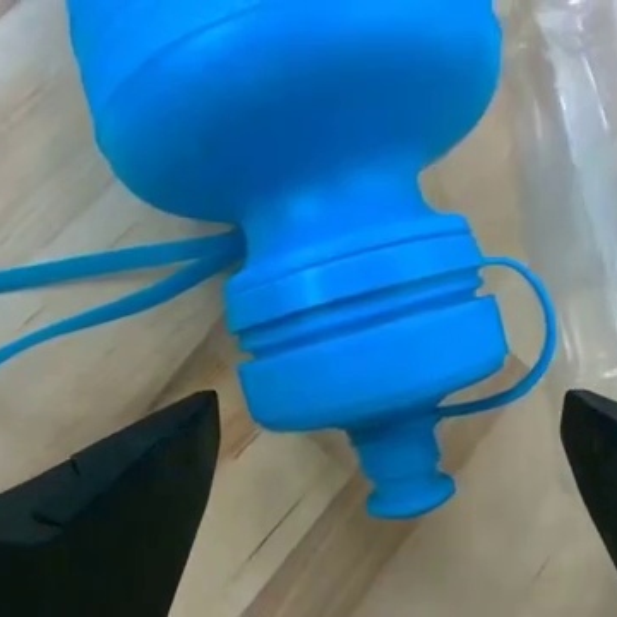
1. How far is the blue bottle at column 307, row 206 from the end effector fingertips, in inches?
2 inches
